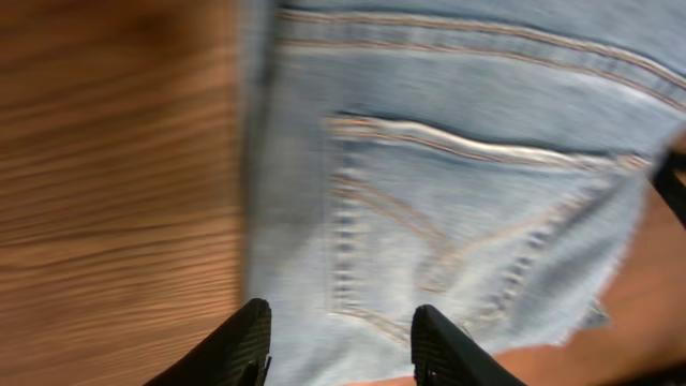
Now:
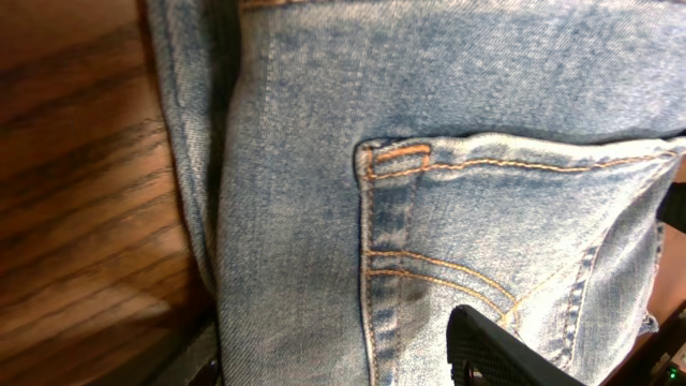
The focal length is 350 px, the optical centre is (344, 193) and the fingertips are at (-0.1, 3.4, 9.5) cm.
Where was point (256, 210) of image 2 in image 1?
[272, 139]
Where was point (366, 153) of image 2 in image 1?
[326, 119]
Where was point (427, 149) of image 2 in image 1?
[368, 123]
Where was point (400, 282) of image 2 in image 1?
[355, 203]
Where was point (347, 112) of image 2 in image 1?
[321, 96]
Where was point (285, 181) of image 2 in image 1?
[285, 127]
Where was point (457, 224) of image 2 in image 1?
[398, 176]
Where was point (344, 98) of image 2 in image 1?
[320, 89]
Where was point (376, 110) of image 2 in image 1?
[338, 98]
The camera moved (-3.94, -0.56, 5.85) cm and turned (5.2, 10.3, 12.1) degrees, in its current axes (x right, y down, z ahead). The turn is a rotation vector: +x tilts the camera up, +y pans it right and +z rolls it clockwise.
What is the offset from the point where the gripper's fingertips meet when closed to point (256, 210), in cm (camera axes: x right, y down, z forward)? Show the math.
In image 1: (272, 139)
Lens distortion: small
Without the rotation = (272, 139) rotated by (-5.2, -10.3, -12.1) degrees = (197, 193)
Shift in x = 197 - 256 = -59 px
Pixels from centre = 197 - 344 = -147 px
Depth = (focal length * move right - pixels from centre * move ahead) / shift = (350 * (-3.94) - (-147) * 5.85) / (-59) = (-1379 - (-859.95)) / (-59) = -519.05 / (-59) = 8.8 cm
Right of the camera = (x - centre x) * depth / focal length = (256 - 344) * 8.8 / 350 = -2.2 cm
Down from the camera = (y - centre y) * depth / focal length = (210 - 193) * 8.8 / 350 = 0.4 cm
From the fingertips = (right, down, depth) - fingertips = (-2.2, 0.4, 8.8) - (-0.1, 3.4, 9.5) = (-2.1, -3.0, -0.7) cm
If I closed now, would that point be between the fingertips? no
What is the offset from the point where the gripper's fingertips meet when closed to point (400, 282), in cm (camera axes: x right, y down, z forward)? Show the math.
In image 1: (355, 203)
Lens distortion: small
Without the rotation = (355, 203) rotated by (-5.2, -10.3, -12.1) degrees = (297, 239)
Shift in x = 297 - 400 = -103 px
Pixels from centre = 297 - 344 = -47 px
Depth = (focal length * move right - pixels from centre * move ahead) / shift = (350 * (-3.94) - (-47) * 5.85) / (-103) = (-1379 - (-274.95)) / (-103) = -1104.05 / (-103) = 10.7 cm
Right of the camera = (x - centre x) * depth / focal length = (400 - 344) * 10.7 / 350 = 1.7 cm
Down from the camera = (y - centre y) * depth / focal length = (282 - 193) * 10.7 / 350 = 2.7 cm
From the fingertips = (right, down, depth) - fingertips = (1.7, 2.7, 10.7) - (-0.1, 3.4, 9.5) = (1.8, -0.7, 1.2) cm
If I closed now, would that point be between the fingertips? maybe
